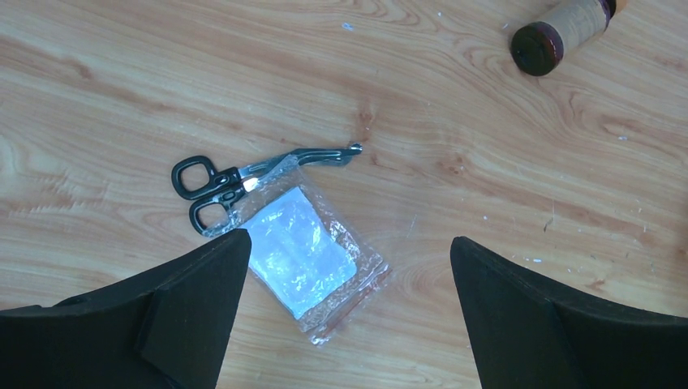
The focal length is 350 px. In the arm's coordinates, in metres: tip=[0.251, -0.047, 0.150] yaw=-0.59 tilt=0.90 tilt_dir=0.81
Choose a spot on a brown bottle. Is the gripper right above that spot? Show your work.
Brown bottle: pixel (577, 20)
Going straight down, the gripper lands at: (315, 222)
Error right in the image ≈ 0.203 m
Error up in the image ≈ 0.167 m
Image right, in the arm's axes = (cos(yaw), sin(yaw)) = (cos(-0.59), sin(-0.59)) = (0.831, -0.556)
Image up, in the arm's axes = (-sin(yaw), cos(yaw)) = (0.556, 0.831)
Move = error right · image right + error up · image up = 0.203 · (0.831, -0.556) + 0.167 · (0.556, 0.831) = (0.262, 0.026) m
Goal = tip + move = (0.251, -0.047) + (0.262, 0.026) = (0.513, -0.021) m
Distance to move = √(0.262² + 0.026²) = 0.263 m
Lined up (within 0.02 m)? 0.263 ≥ 0.02, so no
